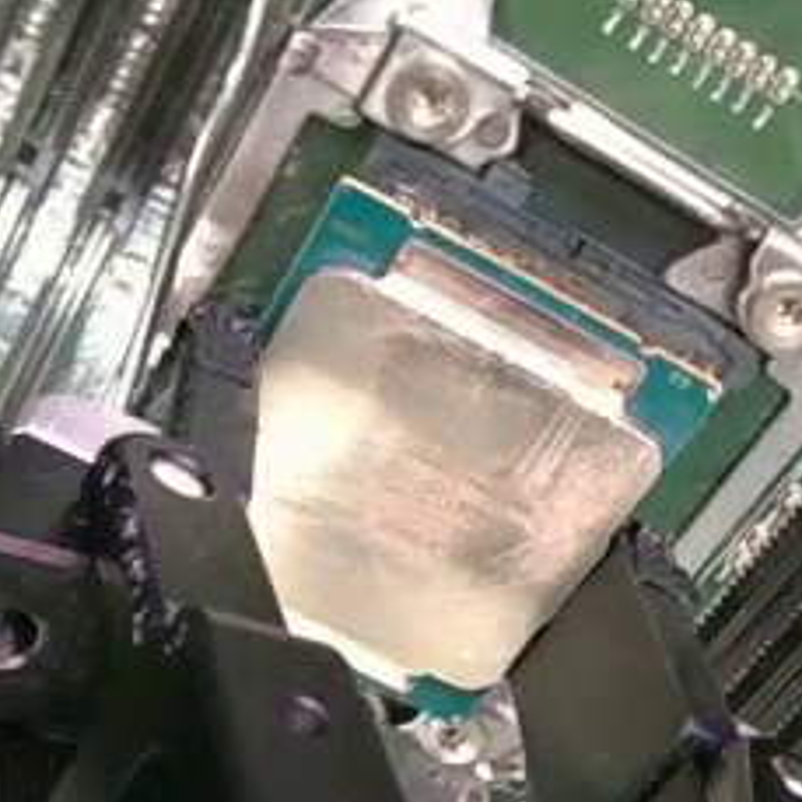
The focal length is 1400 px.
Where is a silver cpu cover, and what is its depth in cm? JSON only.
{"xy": [457, 464], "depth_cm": 14.4}
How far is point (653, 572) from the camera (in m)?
0.15
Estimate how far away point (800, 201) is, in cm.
15.2
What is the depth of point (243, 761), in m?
0.08
